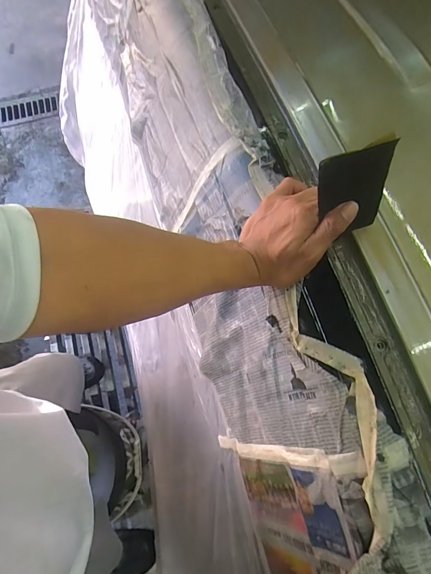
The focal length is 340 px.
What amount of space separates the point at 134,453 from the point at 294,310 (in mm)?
851

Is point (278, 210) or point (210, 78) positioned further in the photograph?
point (210, 78)

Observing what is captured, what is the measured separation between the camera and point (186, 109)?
51.6 cm

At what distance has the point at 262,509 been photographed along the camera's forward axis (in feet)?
1.493

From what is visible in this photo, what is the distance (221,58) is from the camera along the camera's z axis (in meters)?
0.496

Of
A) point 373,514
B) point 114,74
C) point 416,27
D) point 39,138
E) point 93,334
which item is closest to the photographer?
point 373,514

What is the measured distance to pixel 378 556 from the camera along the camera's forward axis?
0.304 m

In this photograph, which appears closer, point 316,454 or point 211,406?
point 316,454

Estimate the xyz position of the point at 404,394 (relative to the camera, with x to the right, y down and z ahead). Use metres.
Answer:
(0.192, 0.109, 0.346)

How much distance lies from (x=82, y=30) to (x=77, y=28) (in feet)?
0.132

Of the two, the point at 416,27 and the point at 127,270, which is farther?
the point at 416,27

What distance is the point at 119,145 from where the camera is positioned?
82.5cm

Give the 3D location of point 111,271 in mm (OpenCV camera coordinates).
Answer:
(-79, -12, 260)

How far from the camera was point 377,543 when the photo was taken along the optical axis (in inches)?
12.00

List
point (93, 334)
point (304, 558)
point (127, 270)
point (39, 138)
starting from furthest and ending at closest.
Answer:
point (39, 138) > point (93, 334) > point (304, 558) > point (127, 270)

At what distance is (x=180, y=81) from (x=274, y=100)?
168 mm

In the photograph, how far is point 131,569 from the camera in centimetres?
99.0

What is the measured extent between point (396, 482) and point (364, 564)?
77 mm

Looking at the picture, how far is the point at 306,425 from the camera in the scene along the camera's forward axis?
14.47 inches

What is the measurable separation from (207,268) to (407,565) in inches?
12.41

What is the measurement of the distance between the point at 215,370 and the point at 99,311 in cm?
28.8

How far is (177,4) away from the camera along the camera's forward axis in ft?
1.892

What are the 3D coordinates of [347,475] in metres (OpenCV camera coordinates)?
(0.127, 0.181, 0.326)
